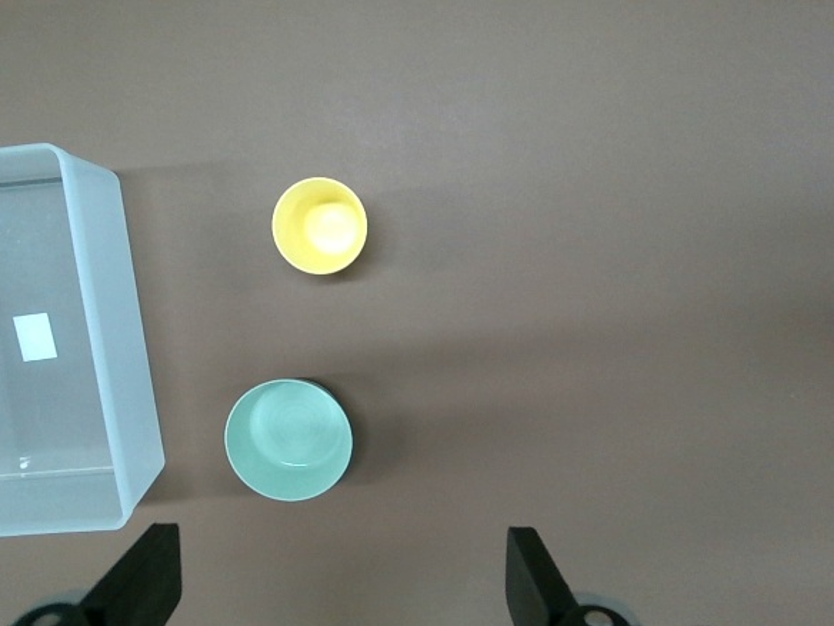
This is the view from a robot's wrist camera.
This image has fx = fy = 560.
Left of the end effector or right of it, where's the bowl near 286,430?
Left

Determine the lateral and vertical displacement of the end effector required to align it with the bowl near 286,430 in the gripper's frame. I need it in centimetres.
8.7 cm left; 7.9 cm down

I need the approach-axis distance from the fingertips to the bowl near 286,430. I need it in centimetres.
Around 39.4 cm

